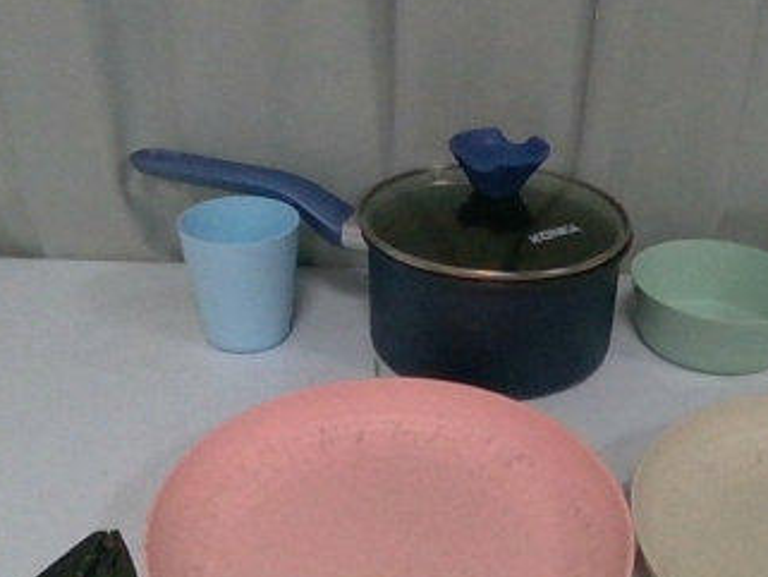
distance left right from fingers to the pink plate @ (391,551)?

Left by 0.7 inches

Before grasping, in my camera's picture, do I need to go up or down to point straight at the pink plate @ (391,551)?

Down

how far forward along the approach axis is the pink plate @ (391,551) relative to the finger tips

Roughly 10.7 inches

